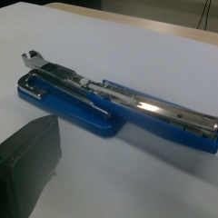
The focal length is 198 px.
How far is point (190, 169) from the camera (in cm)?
15.1
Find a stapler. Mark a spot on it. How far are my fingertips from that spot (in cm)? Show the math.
Where the fingertips would meet: at (148, 120), depth ≈ 11.2 cm
Stapler: at (123, 109), depth ≈ 15.9 cm
Forward = object depth - fingertip depth = 15.9 - 11.2 = 4.7 cm
Right of the fingertips ≈ -1.7 cm
Down from the fingertips ≈ -0.6 cm
Distance = √(forward² + right² + down²) = √(4.7² + (-1.7)² + (-0.6)²) = 5.0 cm
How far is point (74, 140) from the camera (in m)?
0.175
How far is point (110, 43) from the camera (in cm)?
31.3
